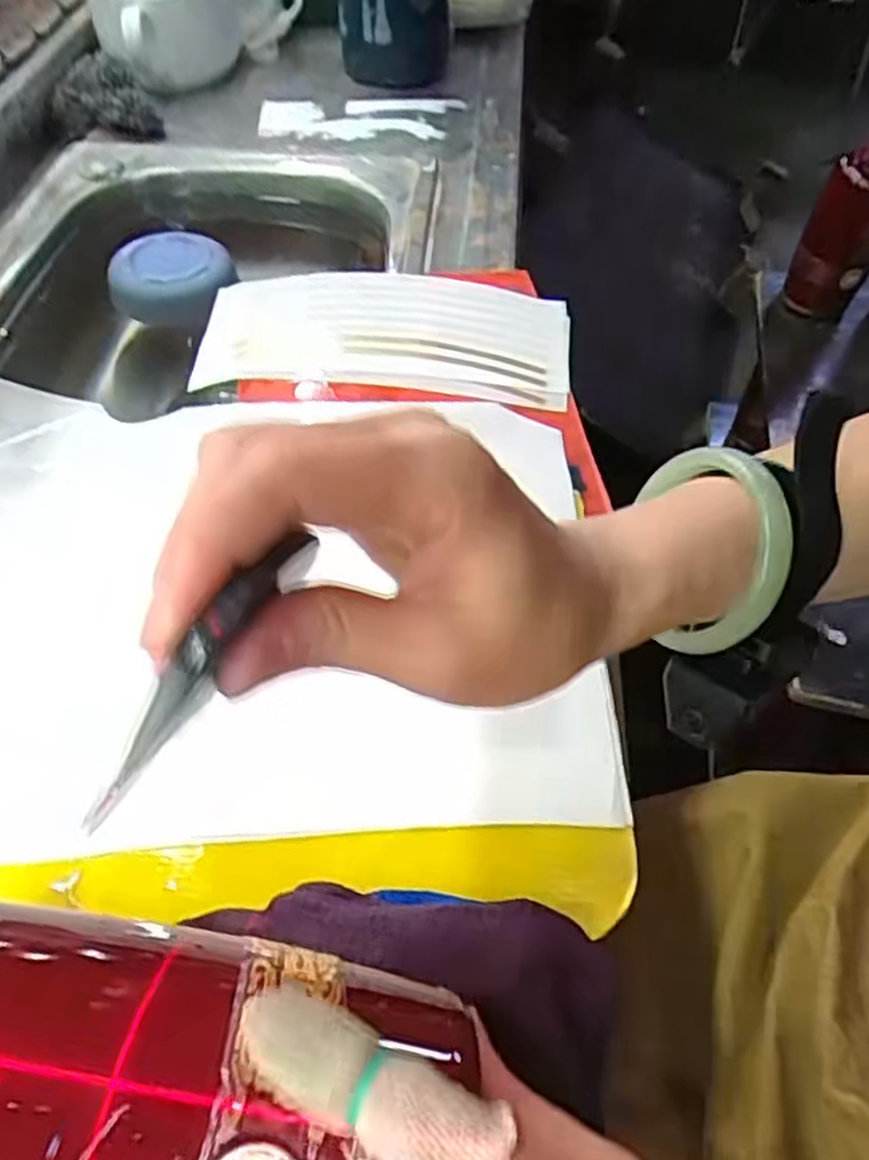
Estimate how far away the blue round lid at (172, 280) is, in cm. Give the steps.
Edges: (106, 280), (237, 280)
Physical span ≈ 10.9 cm
Span in the image = 237 − 106 = 131 px
Focal length ≈ 790 px
Distance = focal length × physical span ÷ span in the image = 790 × 10.9 ÷ 131 = 65.7 cm
